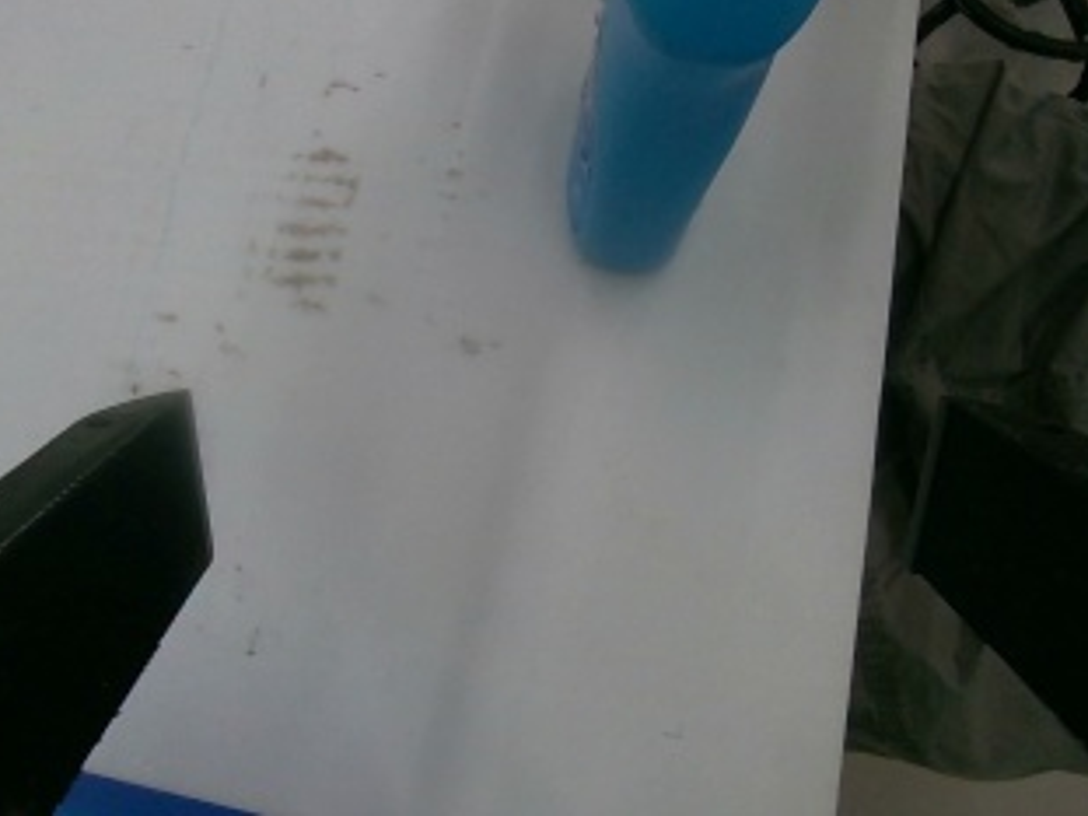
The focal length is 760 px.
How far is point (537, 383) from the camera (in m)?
0.302
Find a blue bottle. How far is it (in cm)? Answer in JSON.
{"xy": [694, 29], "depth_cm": 17.0}
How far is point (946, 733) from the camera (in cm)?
35.5
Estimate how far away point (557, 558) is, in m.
0.289
